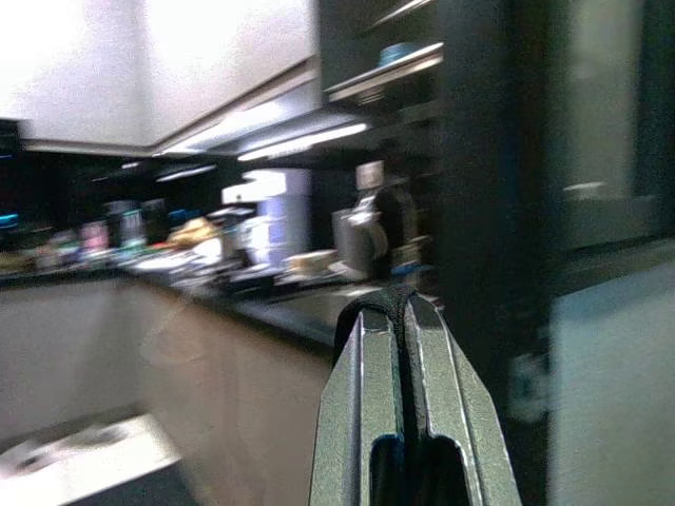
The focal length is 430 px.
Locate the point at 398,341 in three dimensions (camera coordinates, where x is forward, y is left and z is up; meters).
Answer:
(0.086, -0.012, -0.018)

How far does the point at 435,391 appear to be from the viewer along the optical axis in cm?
7.2

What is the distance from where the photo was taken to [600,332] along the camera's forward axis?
50.1 centimetres

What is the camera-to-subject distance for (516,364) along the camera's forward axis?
1.370ft

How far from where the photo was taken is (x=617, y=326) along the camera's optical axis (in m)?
0.54

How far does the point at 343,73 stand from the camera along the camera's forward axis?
3.161 feet

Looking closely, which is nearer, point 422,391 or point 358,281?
point 422,391

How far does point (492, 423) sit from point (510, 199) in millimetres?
365

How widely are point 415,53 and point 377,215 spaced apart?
0.37m

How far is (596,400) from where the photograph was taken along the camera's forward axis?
51.2 cm

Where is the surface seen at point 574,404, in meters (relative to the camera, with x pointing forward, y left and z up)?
(0.466, -0.257, -0.167)

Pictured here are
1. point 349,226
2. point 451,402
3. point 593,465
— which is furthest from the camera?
point 349,226

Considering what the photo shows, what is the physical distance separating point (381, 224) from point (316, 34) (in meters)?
0.47

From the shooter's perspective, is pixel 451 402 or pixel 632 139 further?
pixel 632 139

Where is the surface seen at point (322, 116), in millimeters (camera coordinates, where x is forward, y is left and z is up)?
(1235, 51, 392)

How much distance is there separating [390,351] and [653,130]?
861 millimetres

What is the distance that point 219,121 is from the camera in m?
1.37

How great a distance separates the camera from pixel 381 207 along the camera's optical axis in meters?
1.08

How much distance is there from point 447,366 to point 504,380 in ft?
1.27

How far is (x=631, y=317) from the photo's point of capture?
0.57 meters

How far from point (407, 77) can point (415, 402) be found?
2.703 ft

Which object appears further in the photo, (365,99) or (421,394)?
(365,99)

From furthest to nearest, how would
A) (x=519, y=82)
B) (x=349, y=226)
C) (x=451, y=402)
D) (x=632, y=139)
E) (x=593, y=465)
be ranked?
(x=349, y=226) → (x=632, y=139) → (x=593, y=465) → (x=519, y=82) → (x=451, y=402)
